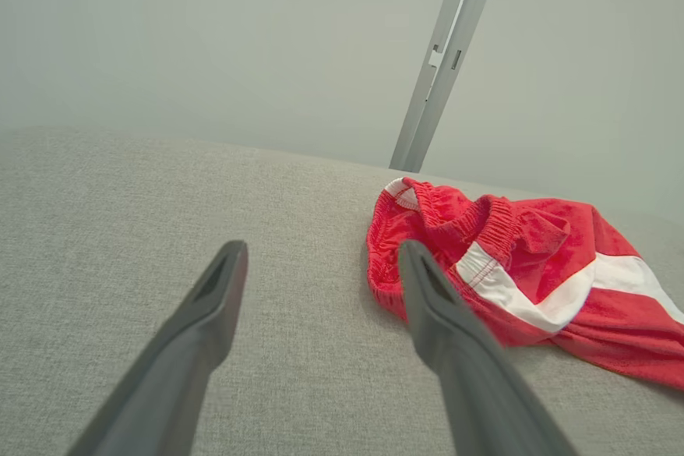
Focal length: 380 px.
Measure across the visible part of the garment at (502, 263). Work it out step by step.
Real size ≈ 26.1 cm
Endpoints: (369, 228), (681, 311)
Apparent size = √((681 − 369)² + (311 − 228)²) = 323 px
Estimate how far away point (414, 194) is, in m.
0.322
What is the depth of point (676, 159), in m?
0.831
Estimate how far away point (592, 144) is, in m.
0.813
